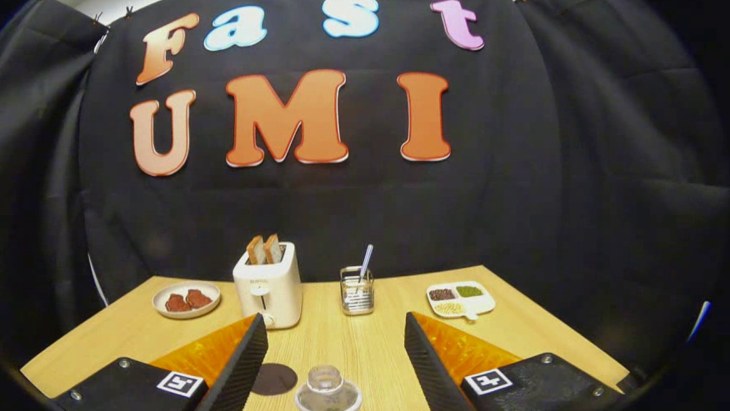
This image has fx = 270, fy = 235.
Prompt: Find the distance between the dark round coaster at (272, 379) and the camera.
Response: around 34.6cm

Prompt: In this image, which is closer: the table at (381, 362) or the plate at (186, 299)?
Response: the table

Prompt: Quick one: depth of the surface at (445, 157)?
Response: around 78.0cm

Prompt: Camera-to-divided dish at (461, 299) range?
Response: around 58.5cm

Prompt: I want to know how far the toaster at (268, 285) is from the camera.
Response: around 49.0cm

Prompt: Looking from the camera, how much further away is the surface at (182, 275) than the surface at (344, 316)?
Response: around 23.1cm

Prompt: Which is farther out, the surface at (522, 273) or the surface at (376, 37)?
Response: the surface at (522, 273)

